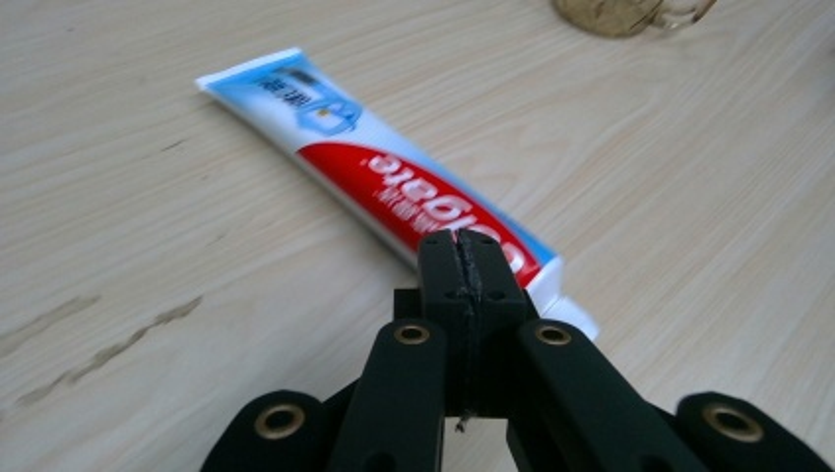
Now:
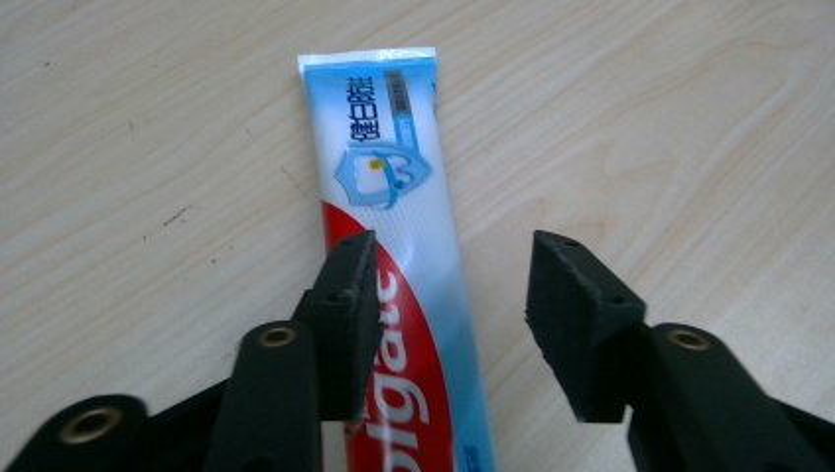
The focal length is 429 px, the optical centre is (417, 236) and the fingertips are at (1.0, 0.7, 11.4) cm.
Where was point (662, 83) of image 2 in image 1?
[563, 93]
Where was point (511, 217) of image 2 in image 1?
[448, 165]
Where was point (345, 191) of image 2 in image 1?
[315, 132]
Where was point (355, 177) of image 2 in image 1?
[315, 123]
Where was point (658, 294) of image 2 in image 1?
[554, 223]
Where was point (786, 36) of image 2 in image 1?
[650, 74]
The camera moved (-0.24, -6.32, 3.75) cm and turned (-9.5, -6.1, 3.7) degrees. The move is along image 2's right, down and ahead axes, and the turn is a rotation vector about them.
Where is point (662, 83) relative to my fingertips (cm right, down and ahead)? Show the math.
Match in image 1: (563, 93)
Lens distortion: small
Without the rotation = (563, 93) rotated by (9.5, 6.1, -3.7) degrees = (617, -12)
Parallax in y = -12 − 83 = -95 px
Pixels from centre = -12 − 236 = -248 px
Depth = (focal length × move down − pixels from centre × move ahead) / parallax = (429 × (-6.32) − (-248) × 3.75) / (-95) = (-2711.28 − (-930)) / (-95) = -1781.28 / (-95) = 18.8 cm
Right of the camera = (x − centre x) × depth / focal length = (662 − 417) × 18.8 / 429 = 10.7 cm
Down from the camera = (y − centre y) × depth / focal length = (83 − 236) × 18.8 / 429 = -6.7 cm
From the fingertips = (right, down, depth) − fingertips = (10.7, -6.7, 18.8) − (1.0, 0.7, 11.4) = (9.7, -7.4, 7.4) cm
Between the fingers? no
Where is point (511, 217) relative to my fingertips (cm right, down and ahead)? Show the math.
Match in image 1: (448, 165)
Lens distortion: small
Without the rotation = (448, 165) rotated by (9.5, 6.1, -3.7) degrees = (490, 84)
Parallax in y = 84 − 217 = -133 px
Pixels from centre = 84 − 236 = -152 px
Depth = (focal length × move down − pixels from centre × move ahead) / parallax = (429 × (-6.32) − (-152) × 3.75) / (-133) = (-2711.28 − (-570)) / (-133) = -2141.28 / (-133) = 16.1 cm
Right of the camera = (x − centre x) × depth / focal length = (511 − 417) × 16.1 / 429 = 3.5 cm
Down from the camera = (y − centre y) × depth / focal length = (217 − 236) × 16.1 / 429 = -0.7 cm
From the fingertips = (right, down, depth) − fingertips = (3.5, -0.7, 16.1) − (1.0, 0.7, 11.4) = (2.5, -1.4, 4.7) cm
Between the fingers? no
